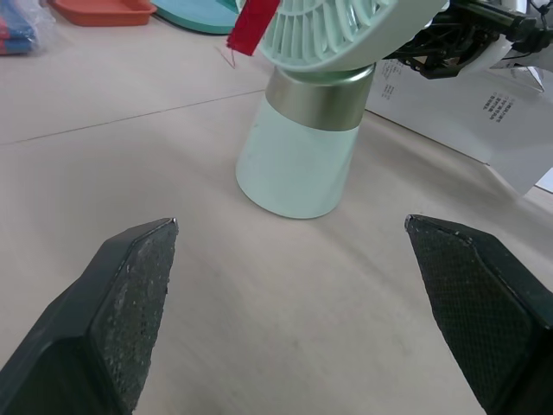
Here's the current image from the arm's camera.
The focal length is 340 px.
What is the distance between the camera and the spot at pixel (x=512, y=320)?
Somewhere near 6.1 cm.
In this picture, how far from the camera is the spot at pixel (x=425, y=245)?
Depth: 9.2 cm.
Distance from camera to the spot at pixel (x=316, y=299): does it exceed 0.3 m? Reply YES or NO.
NO
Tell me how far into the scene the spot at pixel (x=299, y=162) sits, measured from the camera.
I'd say 20.6 cm.
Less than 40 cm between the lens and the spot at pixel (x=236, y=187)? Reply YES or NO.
YES
